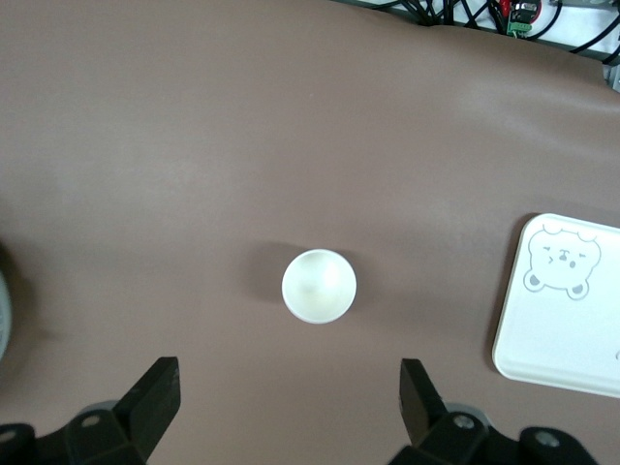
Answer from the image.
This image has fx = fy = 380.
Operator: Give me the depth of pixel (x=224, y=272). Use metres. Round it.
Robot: It's 0.47 meters away.
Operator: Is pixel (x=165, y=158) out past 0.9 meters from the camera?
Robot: Nope
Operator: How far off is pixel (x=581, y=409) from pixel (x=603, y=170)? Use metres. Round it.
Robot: approx 0.32 meters
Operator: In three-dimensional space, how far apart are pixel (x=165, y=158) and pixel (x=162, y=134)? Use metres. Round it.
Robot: Around 0.03 meters.
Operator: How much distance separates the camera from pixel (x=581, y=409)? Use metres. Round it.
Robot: Looks like 0.51 meters.
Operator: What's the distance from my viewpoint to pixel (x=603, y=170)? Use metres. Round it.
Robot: Roughly 0.49 meters from the viewpoint.
